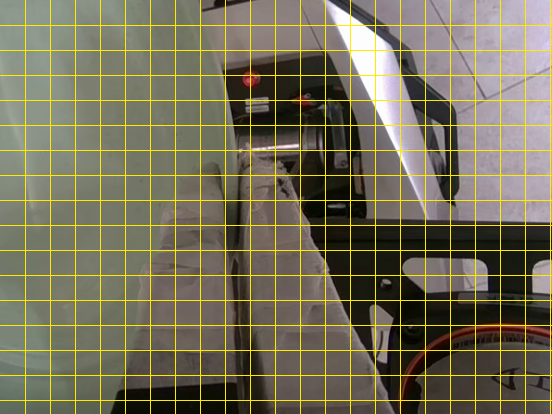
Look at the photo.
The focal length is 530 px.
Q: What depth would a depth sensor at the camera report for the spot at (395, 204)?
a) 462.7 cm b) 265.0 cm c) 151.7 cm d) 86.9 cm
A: d
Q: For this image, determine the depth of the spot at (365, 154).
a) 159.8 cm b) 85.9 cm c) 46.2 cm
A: b
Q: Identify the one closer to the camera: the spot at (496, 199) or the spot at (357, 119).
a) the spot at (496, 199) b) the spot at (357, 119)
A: b
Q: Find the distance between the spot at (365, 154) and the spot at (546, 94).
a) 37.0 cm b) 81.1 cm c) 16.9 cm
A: a
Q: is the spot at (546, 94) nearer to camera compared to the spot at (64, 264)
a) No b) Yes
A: a
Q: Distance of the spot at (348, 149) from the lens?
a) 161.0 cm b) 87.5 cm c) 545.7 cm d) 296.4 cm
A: b
